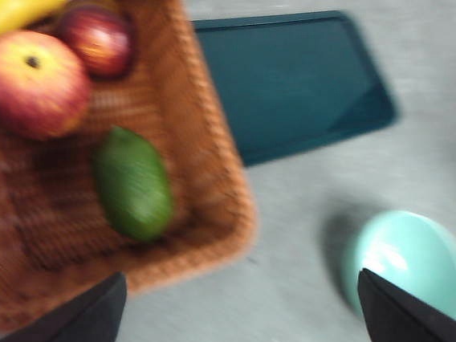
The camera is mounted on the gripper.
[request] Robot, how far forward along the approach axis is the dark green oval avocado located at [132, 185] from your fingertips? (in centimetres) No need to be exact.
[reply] 13 cm.
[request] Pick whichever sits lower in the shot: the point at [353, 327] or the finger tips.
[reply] The point at [353, 327].
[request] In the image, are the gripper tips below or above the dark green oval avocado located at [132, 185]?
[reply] Below.
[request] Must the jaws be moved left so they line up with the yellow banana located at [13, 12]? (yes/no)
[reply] Yes.
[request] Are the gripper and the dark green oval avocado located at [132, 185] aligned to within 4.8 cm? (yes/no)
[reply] No.
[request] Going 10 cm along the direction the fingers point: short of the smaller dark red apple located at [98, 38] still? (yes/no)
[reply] Yes.
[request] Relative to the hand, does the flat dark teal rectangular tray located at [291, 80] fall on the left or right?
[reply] Right.
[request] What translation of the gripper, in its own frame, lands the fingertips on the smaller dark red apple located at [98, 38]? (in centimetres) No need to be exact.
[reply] Left 11 cm, up 8 cm and forward 19 cm.
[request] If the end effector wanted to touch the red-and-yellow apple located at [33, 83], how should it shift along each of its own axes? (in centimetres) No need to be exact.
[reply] Left 14 cm, up 5 cm and forward 14 cm.
